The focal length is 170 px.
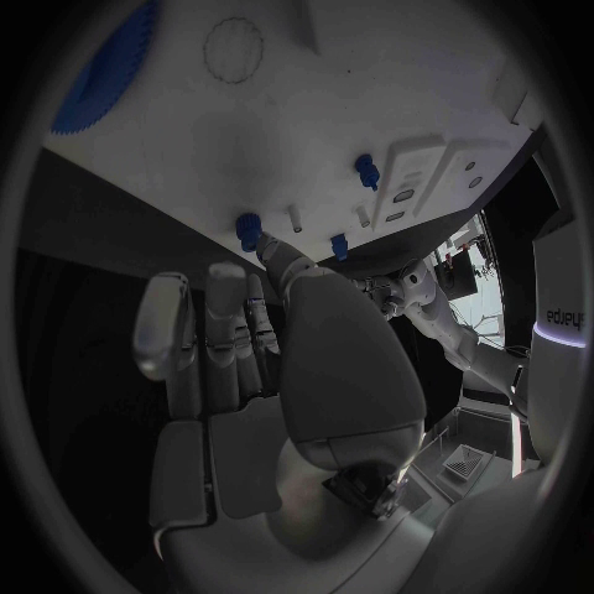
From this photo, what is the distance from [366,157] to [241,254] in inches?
5.82

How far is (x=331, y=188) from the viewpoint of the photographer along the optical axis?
12.5cm

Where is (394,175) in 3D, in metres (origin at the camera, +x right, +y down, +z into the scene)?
(0.083, -0.080, 0.108)

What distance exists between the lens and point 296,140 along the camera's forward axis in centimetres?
8.0

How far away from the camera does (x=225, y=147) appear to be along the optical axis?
0.235ft

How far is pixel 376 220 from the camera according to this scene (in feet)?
0.573

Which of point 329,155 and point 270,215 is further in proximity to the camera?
point 270,215

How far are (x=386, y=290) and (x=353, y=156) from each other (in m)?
0.319

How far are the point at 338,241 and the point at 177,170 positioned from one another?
0.596ft

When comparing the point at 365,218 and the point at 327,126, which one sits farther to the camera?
the point at 365,218

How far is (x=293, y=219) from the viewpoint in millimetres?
133

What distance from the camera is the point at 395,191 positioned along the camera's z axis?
128 millimetres

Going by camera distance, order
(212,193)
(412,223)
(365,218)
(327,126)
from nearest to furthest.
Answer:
(327,126) → (212,193) → (365,218) → (412,223)

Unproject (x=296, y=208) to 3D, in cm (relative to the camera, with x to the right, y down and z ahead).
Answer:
(0.3, -6.1, 13.5)

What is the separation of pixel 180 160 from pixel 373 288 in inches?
15.32

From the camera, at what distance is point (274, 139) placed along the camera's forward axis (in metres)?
0.076

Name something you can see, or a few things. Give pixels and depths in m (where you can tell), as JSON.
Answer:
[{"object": "small blue peg", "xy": [248, 225], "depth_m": 0.123}, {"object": "board", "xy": [371, 74]}]

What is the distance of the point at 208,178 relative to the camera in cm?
8.5
